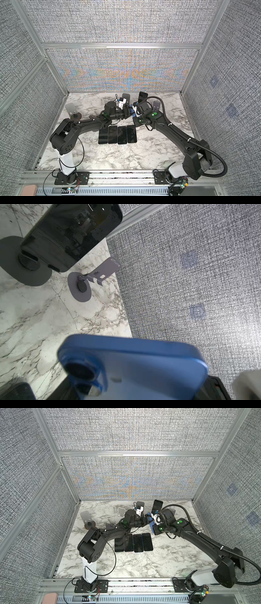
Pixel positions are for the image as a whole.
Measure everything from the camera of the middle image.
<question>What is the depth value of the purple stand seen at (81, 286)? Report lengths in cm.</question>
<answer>The purple stand seen at (81, 286) sits about 30.5 centimetres away.</answer>
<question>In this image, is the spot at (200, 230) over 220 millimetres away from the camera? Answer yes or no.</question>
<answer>Yes</answer>
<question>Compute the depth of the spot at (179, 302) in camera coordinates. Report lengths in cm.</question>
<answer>I'd say 56.3 centimetres.</answer>
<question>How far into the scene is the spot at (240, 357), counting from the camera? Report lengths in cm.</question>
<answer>I'd say 51.8 centimetres.</answer>
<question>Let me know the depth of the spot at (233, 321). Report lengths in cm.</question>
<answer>Approximately 50.8 centimetres.</answer>
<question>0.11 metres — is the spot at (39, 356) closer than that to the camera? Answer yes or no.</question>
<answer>No</answer>
